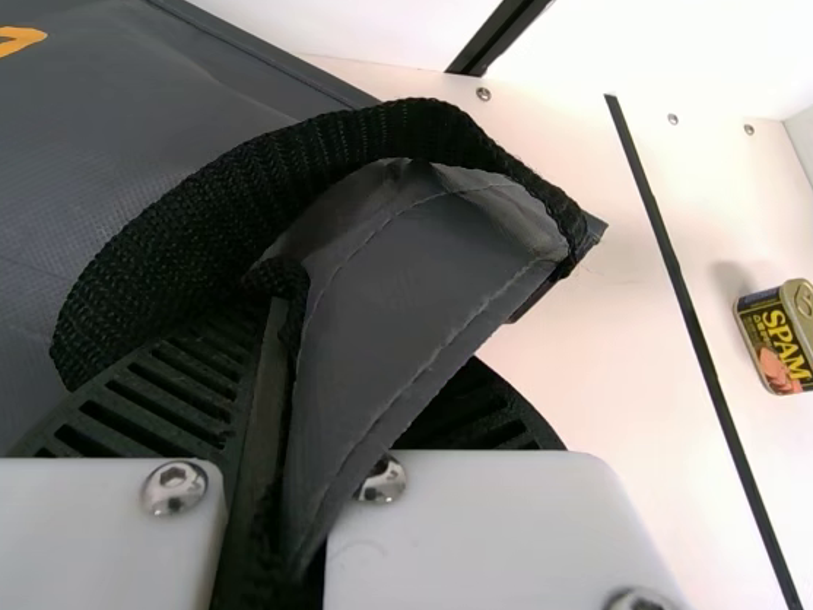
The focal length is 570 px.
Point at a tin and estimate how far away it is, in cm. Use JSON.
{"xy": [774, 340], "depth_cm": 49.2}
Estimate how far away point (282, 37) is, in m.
0.42
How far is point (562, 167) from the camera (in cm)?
49.8
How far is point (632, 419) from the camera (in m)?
0.43
